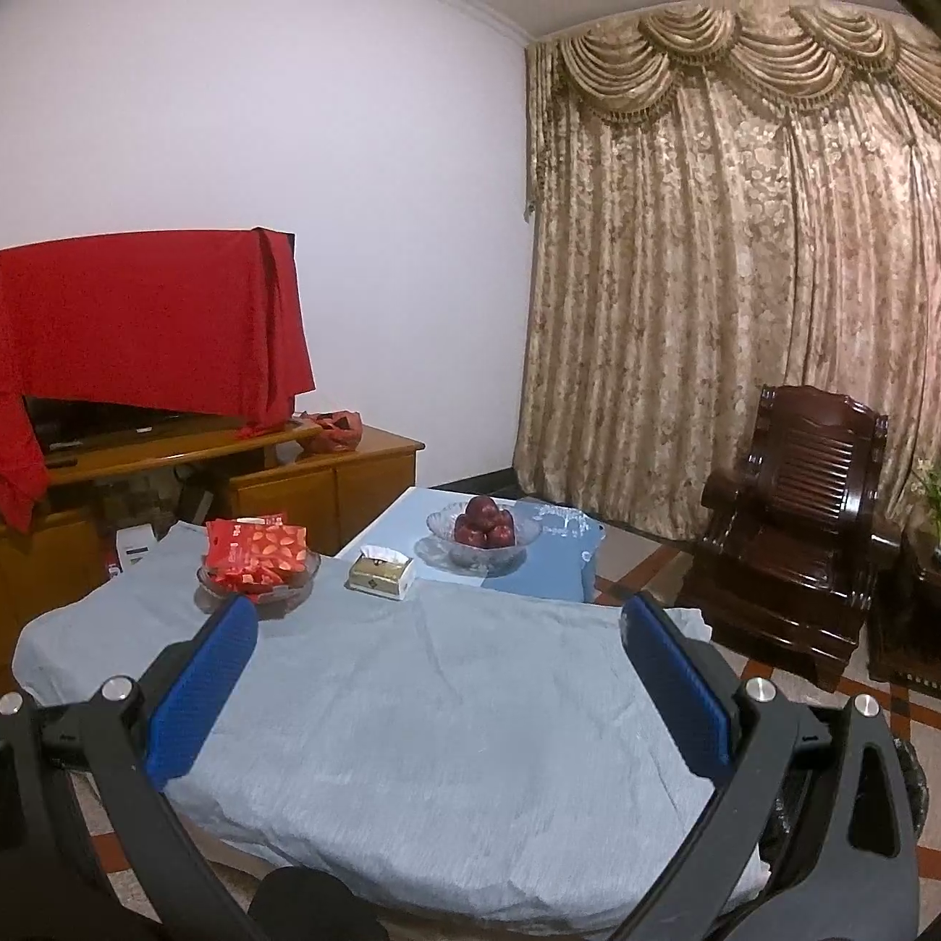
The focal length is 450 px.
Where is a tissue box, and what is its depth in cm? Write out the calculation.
Location: (383, 572)
Edges: (353, 564), (412, 580)
Size in pixels = sqrt((412 - 353)^2 + (580 - 564)^2) = 61 px
Physical size ≈ 12.7 cm
Depth = focal length * physical size / size in pixels = 450 * 12.7 / 61 = 93.7 cm
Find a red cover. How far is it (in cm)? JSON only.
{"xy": [140, 339], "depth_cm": 111.6}
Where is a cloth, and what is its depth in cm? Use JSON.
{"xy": [437, 724], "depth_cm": 56.3}
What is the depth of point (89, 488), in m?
1.08
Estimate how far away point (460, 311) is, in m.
2.42
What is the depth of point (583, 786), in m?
0.44
